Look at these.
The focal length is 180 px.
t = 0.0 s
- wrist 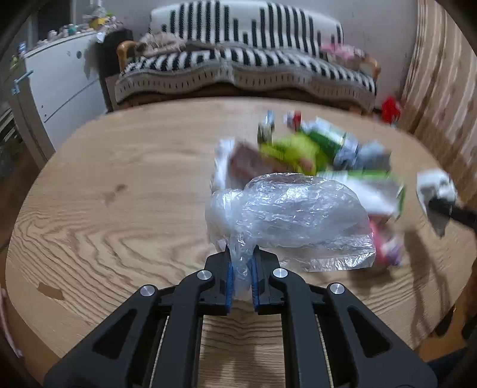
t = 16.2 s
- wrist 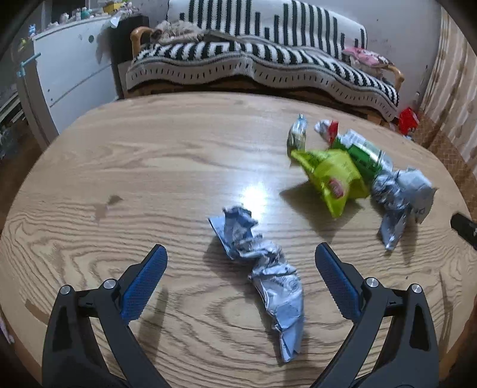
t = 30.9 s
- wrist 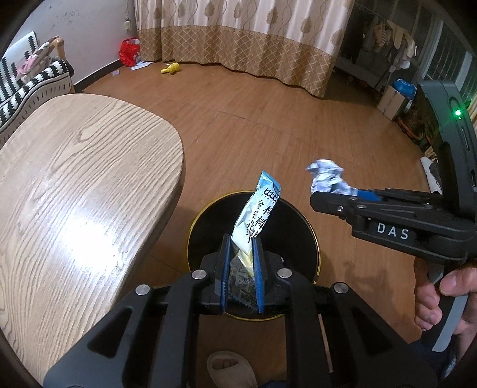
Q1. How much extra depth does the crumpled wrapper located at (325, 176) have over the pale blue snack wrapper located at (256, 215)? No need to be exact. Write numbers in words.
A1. five centimetres

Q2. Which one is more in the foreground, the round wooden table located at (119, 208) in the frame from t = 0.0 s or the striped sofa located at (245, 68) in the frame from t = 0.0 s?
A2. the round wooden table

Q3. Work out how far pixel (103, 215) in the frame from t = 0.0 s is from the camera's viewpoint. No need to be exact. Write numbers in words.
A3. eighteen centimetres

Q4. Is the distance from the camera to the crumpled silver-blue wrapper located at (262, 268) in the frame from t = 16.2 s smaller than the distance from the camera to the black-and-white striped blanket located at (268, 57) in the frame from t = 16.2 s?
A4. yes

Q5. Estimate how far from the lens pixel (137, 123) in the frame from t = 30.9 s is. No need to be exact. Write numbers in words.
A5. seventeen centimetres

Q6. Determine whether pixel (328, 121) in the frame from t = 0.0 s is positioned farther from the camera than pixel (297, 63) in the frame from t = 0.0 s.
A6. no

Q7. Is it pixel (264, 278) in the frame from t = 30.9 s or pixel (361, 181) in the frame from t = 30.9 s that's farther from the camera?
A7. pixel (361, 181) in the frame from t = 30.9 s

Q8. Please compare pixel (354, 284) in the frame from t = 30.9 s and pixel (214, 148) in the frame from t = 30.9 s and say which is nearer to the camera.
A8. pixel (354, 284) in the frame from t = 30.9 s

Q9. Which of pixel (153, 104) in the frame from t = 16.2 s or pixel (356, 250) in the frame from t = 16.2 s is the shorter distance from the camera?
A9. pixel (356, 250) in the frame from t = 16.2 s

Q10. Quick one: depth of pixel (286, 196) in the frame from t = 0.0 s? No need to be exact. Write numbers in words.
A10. eleven centimetres

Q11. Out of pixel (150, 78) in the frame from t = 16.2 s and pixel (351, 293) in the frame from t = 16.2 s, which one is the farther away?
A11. pixel (150, 78) in the frame from t = 16.2 s

